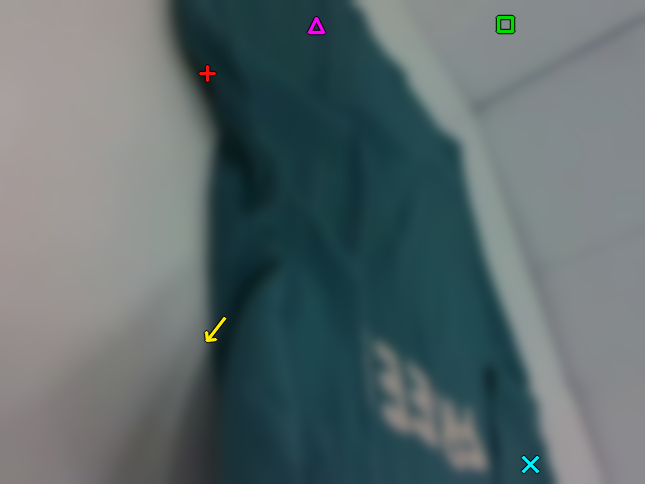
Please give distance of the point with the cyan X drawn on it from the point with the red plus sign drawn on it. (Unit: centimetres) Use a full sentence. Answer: Measured point to point, the point with the cyan X drawn on it and the point with the red plus sign drawn on it are 41.6 centimeters apart.
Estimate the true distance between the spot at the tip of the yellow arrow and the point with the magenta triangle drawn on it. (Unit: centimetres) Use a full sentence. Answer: The spot at the tip of the yellow arrow and the point with the magenta triangle drawn on it are 37.2 centimeters apart.
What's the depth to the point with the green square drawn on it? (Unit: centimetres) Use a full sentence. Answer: From where the picture was taken, the point with the green square drawn on it is about 106.6 centimeters away.
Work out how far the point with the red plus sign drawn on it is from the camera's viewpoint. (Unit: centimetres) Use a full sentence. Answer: From the viewpoint of this photo, the point with the red plus sign drawn on it is 31.4 centimeters away.
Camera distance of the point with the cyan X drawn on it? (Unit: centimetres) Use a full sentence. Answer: Along the camera's viewing axis, the point with the cyan X drawn on it is 52.3 centimeters out.
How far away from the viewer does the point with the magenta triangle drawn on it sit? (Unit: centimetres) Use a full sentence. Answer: From the viewpoint of this photo, the point with the magenta triangle drawn on it is 53.6 centimeters away.
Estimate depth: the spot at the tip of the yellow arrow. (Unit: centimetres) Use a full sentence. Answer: The photo places the spot at the tip of the yellow arrow at a depth of 24.6 centimeters.
